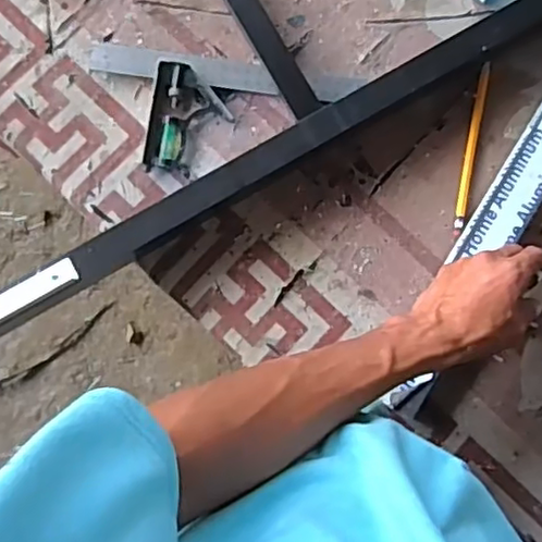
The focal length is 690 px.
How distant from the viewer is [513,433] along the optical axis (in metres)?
0.58

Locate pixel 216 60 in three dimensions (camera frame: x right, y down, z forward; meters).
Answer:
(-0.049, -0.188, 0.596)

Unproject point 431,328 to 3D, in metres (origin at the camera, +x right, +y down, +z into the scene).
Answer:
(0.113, 0.039, 0.486)

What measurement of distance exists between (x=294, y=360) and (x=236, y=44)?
1.018ft

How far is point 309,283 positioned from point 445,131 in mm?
178

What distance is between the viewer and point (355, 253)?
0.59 metres

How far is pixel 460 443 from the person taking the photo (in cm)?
58.0

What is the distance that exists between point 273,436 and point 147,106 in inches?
12.83

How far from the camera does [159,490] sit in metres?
0.31

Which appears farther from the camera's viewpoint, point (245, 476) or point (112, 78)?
point (112, 78)

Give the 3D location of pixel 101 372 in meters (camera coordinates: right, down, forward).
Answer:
(-0.315, 0.184, 1.352)

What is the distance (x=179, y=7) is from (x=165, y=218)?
0.20m

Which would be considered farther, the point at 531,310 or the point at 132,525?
the point at 531,310

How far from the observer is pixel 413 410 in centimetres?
56.1

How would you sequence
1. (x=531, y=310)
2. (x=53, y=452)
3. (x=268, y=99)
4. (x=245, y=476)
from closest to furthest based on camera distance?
1. (x=53, y=452)
2. (x=245, y=476)
3. (x=531, y=310)
4. (x=268, y=99)

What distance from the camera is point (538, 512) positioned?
57.1cm

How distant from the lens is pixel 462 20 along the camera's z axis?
23.01 inches

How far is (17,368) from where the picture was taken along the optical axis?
4.429ft

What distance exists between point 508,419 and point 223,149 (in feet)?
1.09

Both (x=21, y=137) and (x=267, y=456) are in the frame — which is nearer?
(x=267, y=456)

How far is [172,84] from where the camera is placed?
1.939ft

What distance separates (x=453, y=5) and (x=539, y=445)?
0.39 meters

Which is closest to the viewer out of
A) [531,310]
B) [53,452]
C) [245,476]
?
[53,452]
